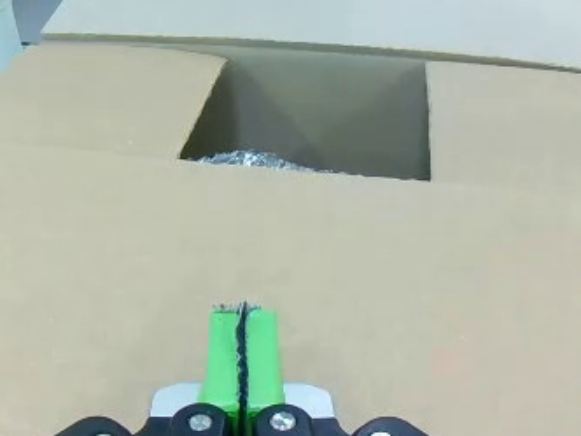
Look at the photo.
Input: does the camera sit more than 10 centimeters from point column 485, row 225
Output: yes
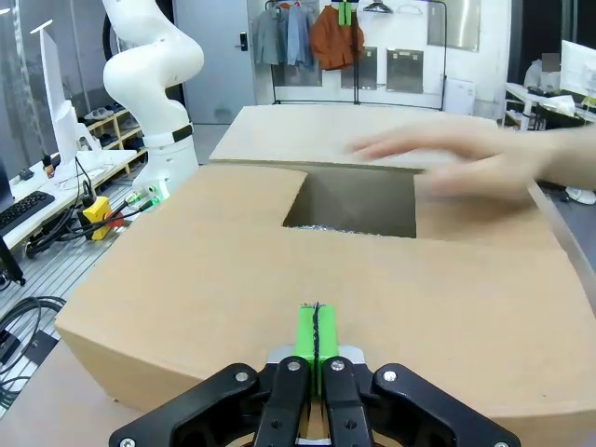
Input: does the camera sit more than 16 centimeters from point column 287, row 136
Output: yes
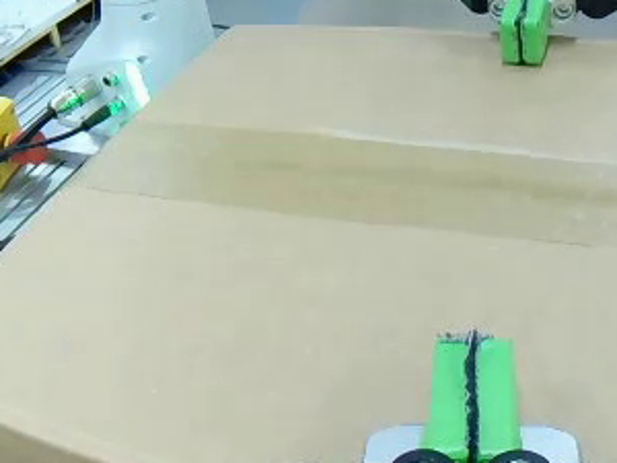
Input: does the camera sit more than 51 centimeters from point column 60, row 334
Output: no
